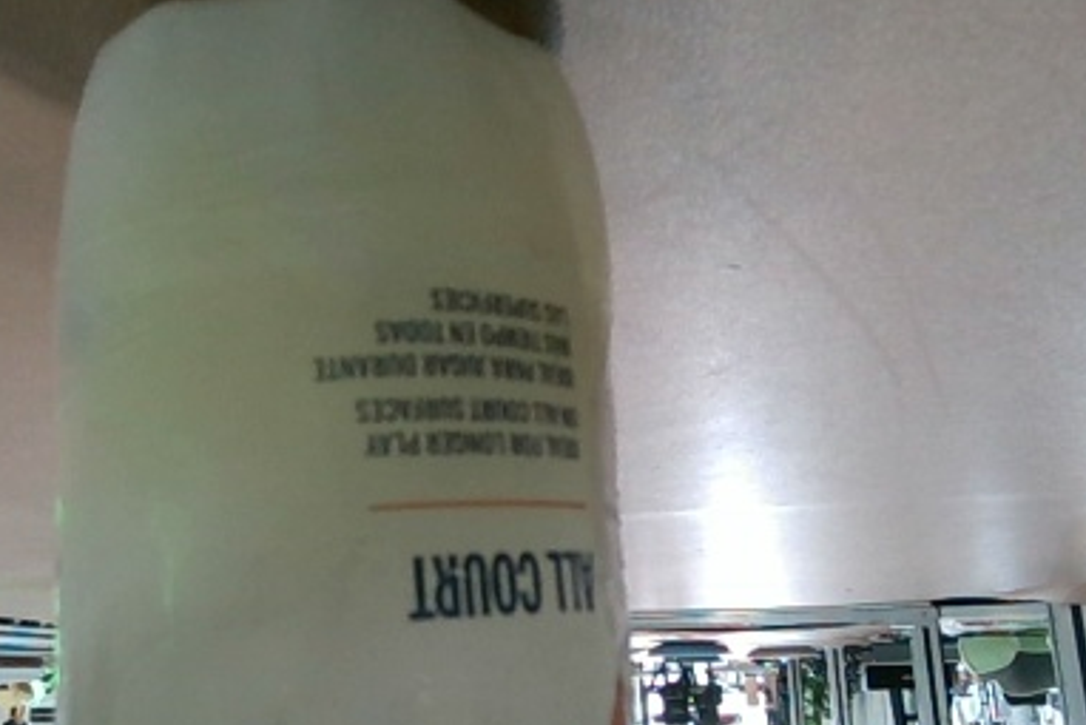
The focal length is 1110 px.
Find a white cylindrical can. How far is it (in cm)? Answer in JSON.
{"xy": [342, 575], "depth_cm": 11.1}
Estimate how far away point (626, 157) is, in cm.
18.3
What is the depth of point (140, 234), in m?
0.123
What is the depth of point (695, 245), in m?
0.222
